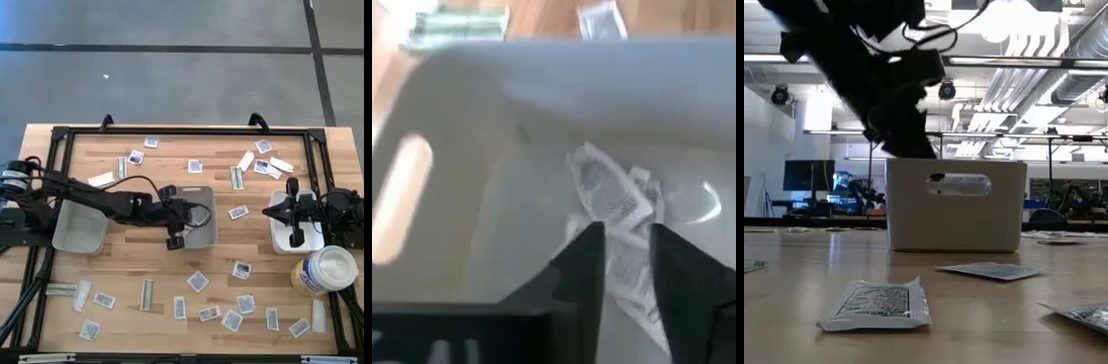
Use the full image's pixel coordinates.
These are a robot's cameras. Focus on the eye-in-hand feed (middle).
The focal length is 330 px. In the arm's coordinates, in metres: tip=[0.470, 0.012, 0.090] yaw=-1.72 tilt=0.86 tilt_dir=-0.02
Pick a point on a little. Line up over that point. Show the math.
Little: pixel (625, 238)
Where the gripper would land: (641, 282)
Gap right in the image ≈ -0.006 m
Gap up in the image ≈ 0.022 m
Image right, in the arm's axes = (cos(yaw), sin(yaw)) = (cos(-1.72), sin(-1.72)) = (-0.149, -0.989)
Image up, in the arm's axes = (-sin(yaw), cos(yaw)) = (0.989, -0.149)
Move = gap right · image right + gap up · image up = -0.006 · (-0.149, -0.989) + 0.022 · (0.989, -0.149) = (0.023, 0.003) m
New position = tip + move = (0.470, 0.012) + (0.023, 0.003) = (0.493, 0.015) m
Length of the move = √(0.023² + 0.003²) = 0.023 m
Lined up before the move (within 0.02 m)? 0.023 ≥ 0.02, so no
